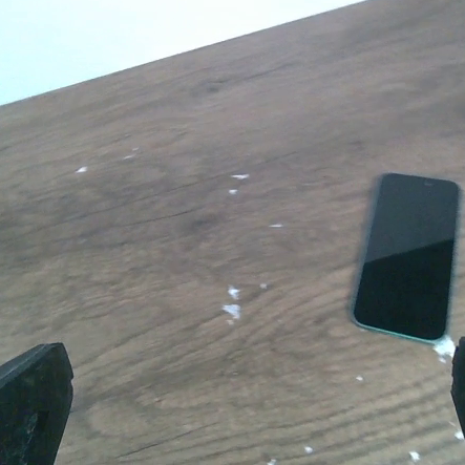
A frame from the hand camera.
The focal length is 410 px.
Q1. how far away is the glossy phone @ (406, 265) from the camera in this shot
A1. 33.0 cm.

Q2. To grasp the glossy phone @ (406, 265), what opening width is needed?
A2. 7.1 cm wide.

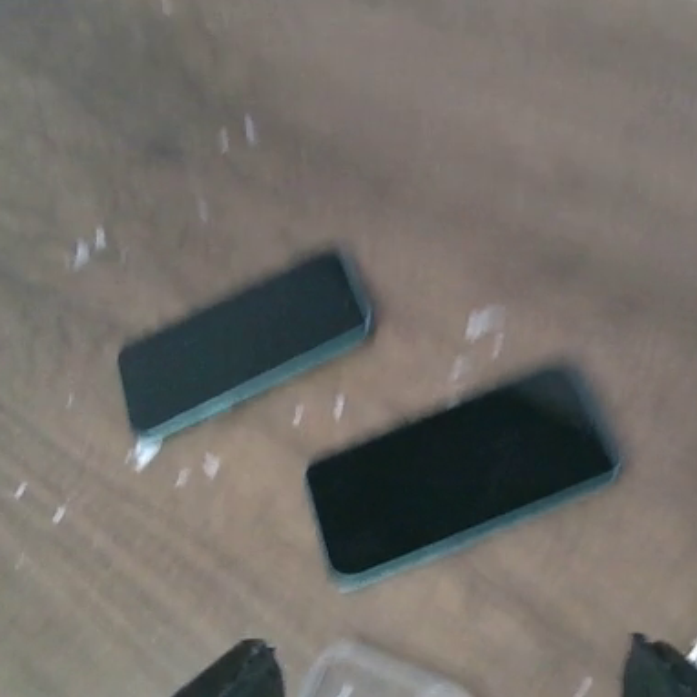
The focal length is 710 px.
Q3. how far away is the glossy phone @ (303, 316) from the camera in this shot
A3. 40.0 cm.

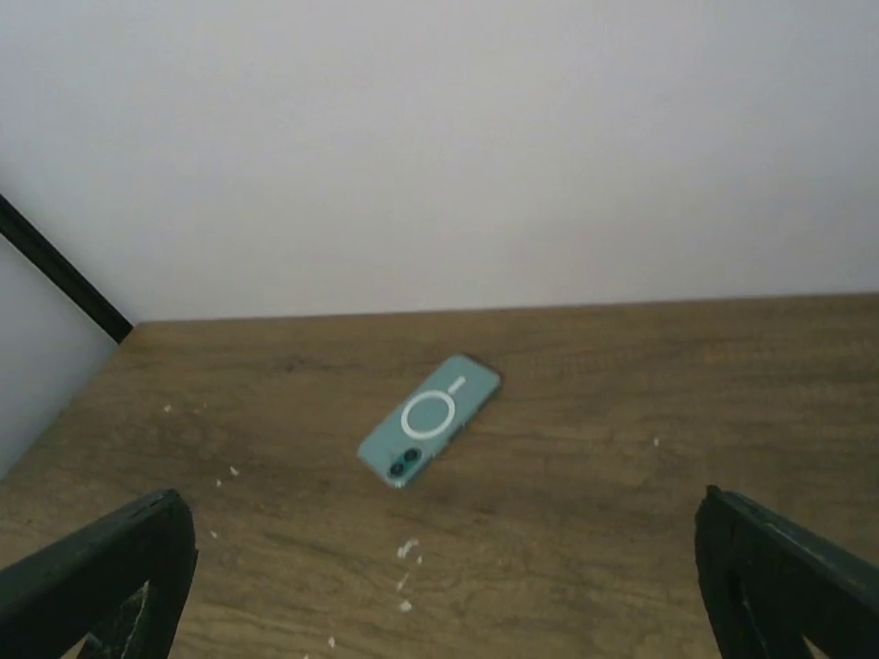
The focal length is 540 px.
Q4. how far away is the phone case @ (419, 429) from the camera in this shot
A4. 52.0 cm.

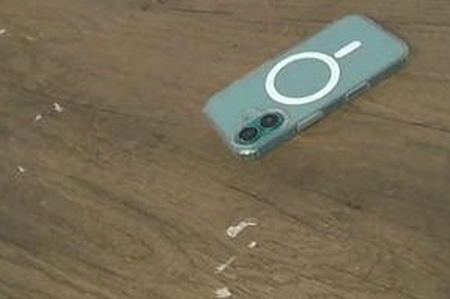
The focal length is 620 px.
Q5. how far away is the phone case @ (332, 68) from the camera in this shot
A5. 45.9 cm.

